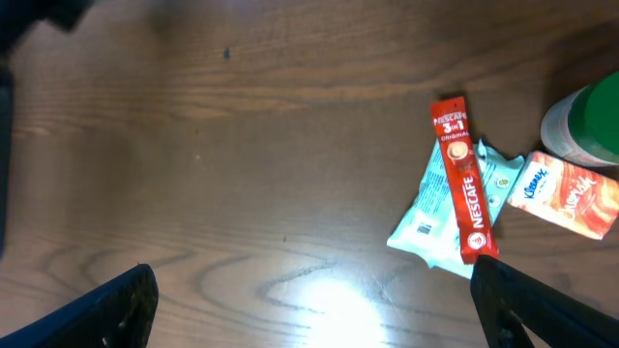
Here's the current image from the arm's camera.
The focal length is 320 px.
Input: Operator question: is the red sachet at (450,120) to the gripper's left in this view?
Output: No.
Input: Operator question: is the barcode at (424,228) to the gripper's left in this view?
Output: No.
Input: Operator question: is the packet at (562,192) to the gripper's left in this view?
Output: No.
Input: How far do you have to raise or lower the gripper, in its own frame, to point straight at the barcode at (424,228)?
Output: Down 0.106 m.
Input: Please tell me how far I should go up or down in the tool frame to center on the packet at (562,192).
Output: Down 0.056 m.
